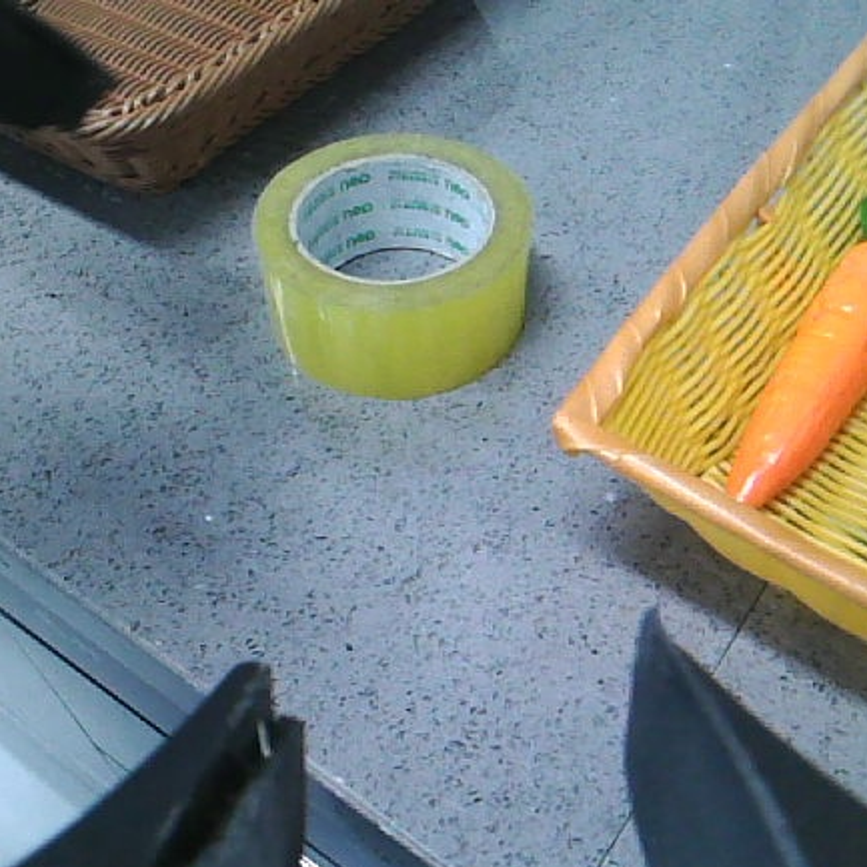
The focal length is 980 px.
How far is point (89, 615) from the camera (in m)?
0.340
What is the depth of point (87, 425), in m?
0.389
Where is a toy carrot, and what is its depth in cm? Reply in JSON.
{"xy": [865, 319], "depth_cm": 35.9}
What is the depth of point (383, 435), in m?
0.385
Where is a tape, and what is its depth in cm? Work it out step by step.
Location: (419, 335)
Endpoints: (261, 266), (527, 266)
Apparent size = 527 - 261 = 266 px
True size ~ 10.2 cm
Depth = focal length * true size / apparent size = 980 * 10.2 / 266 = 37.6 cm
